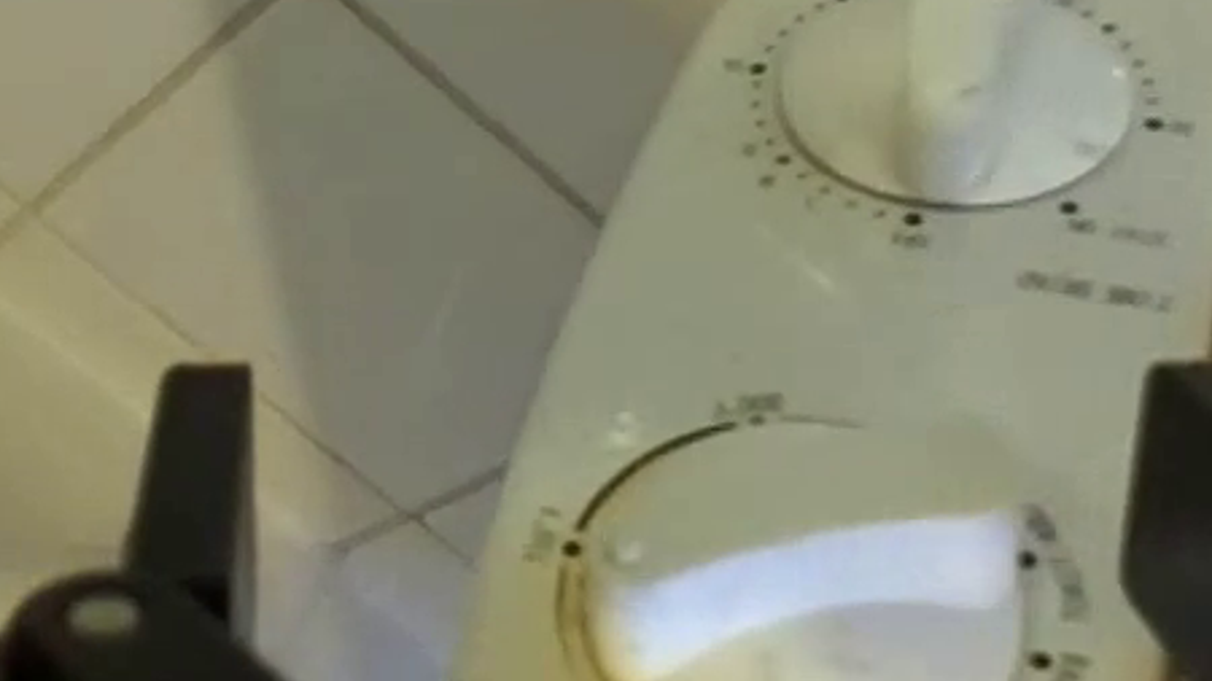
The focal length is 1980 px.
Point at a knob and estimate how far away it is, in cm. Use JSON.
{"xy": [795, 563], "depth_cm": 17.7}
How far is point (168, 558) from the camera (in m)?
0.13
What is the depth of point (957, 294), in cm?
21.0
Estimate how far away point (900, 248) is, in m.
0.22
